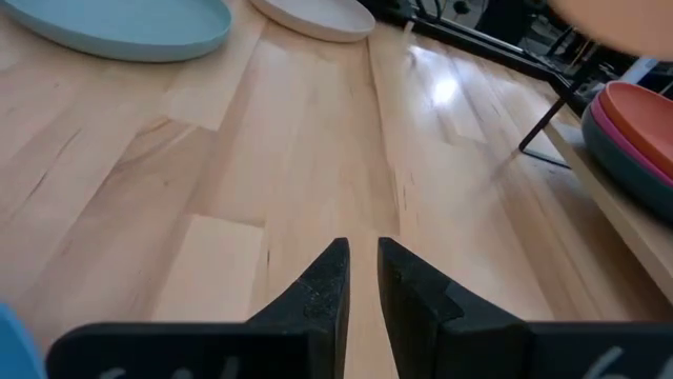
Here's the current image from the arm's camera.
Alignment check: must the dark teal plate located at 653,194 move left or right in the picture to be in line with the fixed gripper?

left

In the photo, does the dark teal plate located at 653,194 lie right or left of the bright blue plate located at 145,31?

right

In image coordinates, must the dark teal plate located at 653,194 move up or down to reach the bright blue plate located at 145,31?

up

Would the fingertips undershoot the level of the dark teal plate located at 653,194 were the gripper moved 0.1 m forward along its axis? True or false?

true

